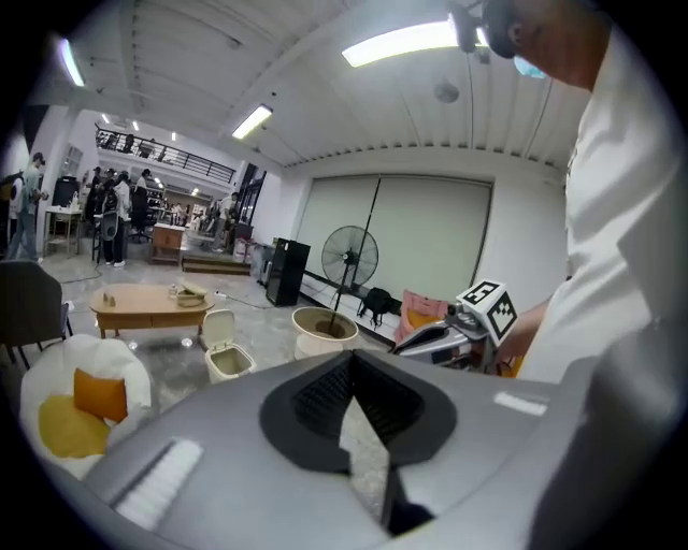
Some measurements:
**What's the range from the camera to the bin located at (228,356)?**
Close to 0.795 meters.

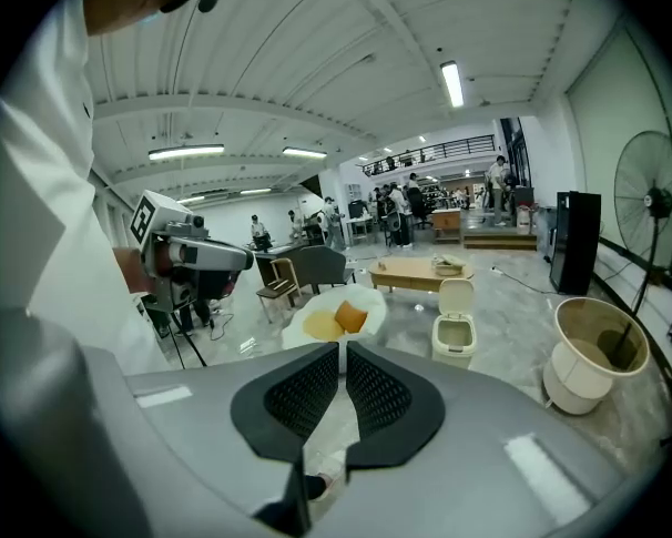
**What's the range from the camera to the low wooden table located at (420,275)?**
Close to 1.288 meters.

